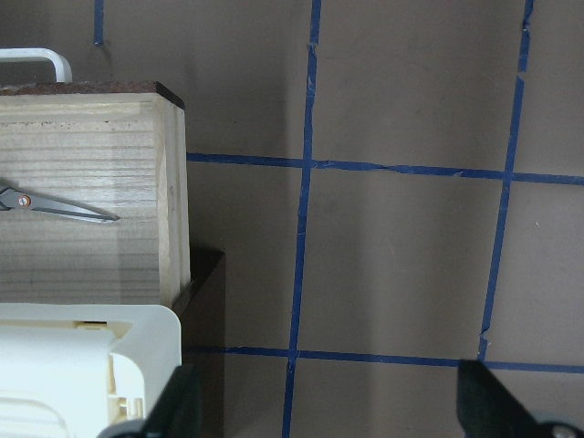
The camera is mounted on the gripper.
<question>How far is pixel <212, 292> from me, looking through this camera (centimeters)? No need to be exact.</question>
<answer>44 centimetres</answer>
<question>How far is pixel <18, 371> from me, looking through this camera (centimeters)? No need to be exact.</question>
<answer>25 centimetres</answer>
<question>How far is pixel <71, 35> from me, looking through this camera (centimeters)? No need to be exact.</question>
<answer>47 centimetres</answer>
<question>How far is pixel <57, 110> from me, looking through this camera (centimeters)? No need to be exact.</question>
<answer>38 centimetres</answer>
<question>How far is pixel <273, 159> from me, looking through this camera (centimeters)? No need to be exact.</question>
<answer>49 centimetres</answer>
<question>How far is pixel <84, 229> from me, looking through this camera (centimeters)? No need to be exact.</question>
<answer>39 centimetres</answer>
